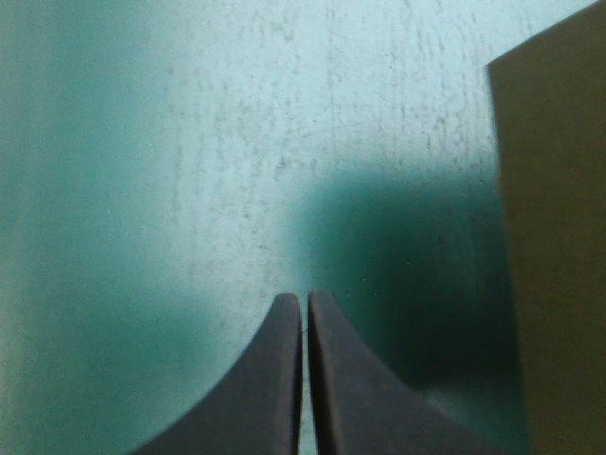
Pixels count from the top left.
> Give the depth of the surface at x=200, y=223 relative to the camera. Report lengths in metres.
The surface at x=200, y=223 sits about 0.249 m away.
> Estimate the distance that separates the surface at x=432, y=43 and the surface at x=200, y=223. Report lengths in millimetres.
Estimated: 197 mm.
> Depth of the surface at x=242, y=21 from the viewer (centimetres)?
That's 27.4 cm.
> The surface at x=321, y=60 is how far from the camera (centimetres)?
Roughly 28.6 cm from the viewpoint.
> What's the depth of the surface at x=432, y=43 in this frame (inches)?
Around 12.5 in.
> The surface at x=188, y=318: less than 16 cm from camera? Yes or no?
no
